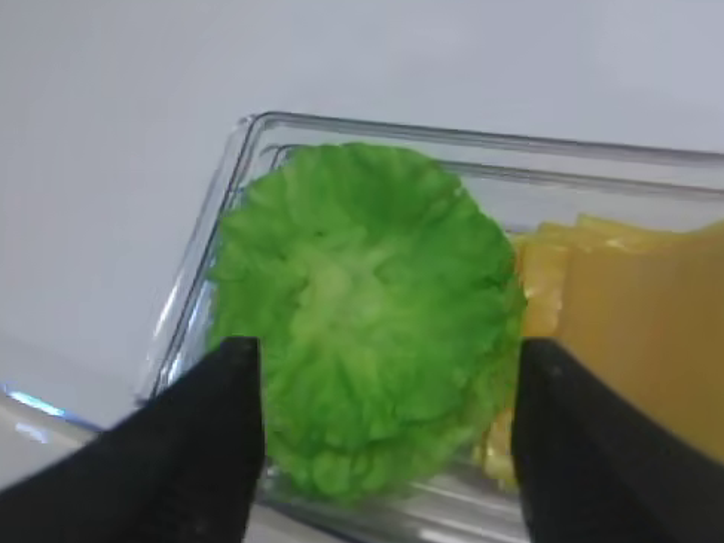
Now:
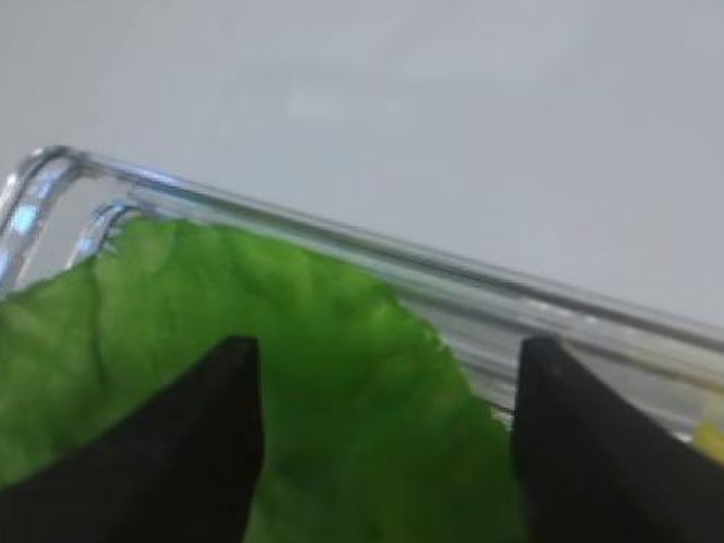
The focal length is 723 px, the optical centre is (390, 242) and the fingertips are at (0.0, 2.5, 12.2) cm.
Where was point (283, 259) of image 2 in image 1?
[384, 154]
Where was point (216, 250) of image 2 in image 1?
[346, 155]
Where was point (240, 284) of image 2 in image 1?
[359, 170]
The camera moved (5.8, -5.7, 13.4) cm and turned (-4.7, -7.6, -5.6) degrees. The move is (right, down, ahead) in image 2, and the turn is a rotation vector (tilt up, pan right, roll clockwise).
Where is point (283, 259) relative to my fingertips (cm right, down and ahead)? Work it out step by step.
Same point in image 1: (384, 154)
Lens distortion: small
With the camera's turn undone = (384, 154) rotated by (4.7, 7.6, 5.6) degrees = (493, 97)
Parallax in x = 493 − 283 = 210 px
Pixels from centre = 493 − 390 = 103 px
Depth = (focal length × move right − pixels from centre × move ahead) ÷ parallax = (723 × 5.8 − 103 × 13.4) ÷ 210 = (4193.4 − 1380.2) ÷ 210 = 2813.2 ÷ 210 = 13.4 cm
Right of the camera = (x − centre x) × depth ÷ focal length = (283 − 390) × 13.4 ÷ 723 = -2.0 cm
Down from the camera = (y − centre y) × depth ÷ focal length = (259 − 242) × 13.4 ÷ 723 = 0.3 cm
Offset = (right, down, depth) − fingertips = (-2.0, 0.3, 13.4) − (0.0, 2.5, 12.2) = (-2.0, -2.2, 1.2) cm
Between the fingers? no
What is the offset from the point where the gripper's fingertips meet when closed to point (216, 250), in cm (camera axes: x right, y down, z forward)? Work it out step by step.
Same point in image 1: (346, 155)
Lens distortion: small
With the camera's turn undone = (346, 155) rotated by (4.7, 7.6, 5.6) degrees = (454, 95)
Parallax in x = 454 − 216 = 238 px
Pixels from centre = 454 − 390 = 64 px
Depth = (focal length × move right − pixels from centre × move ahead) ÷ parallax = (723 × 5.8 − 64 × 13.4) ÷ 238 = (4193.4 − 857.6) ÷ 238 = 3335.8 ÷ 238 = 14.0 cm
Right of the camera = (x − centre x) × depth ÷ focal length = (216 − 390) × 14.0 ÷ 723 = -3.4 cm
Down from the camera = (y − centre y) × depth ÷ focal length = (250 − 242) × 14.0 ÷ 723 = 0.2 cm
Offset = (right, down, depth) − fingertips = (-3.4, 0.2, 14.0) − (0.0, 2.5, 12.2) = (-3.4, -2.3, 1.8) cm
Between the fingers? no
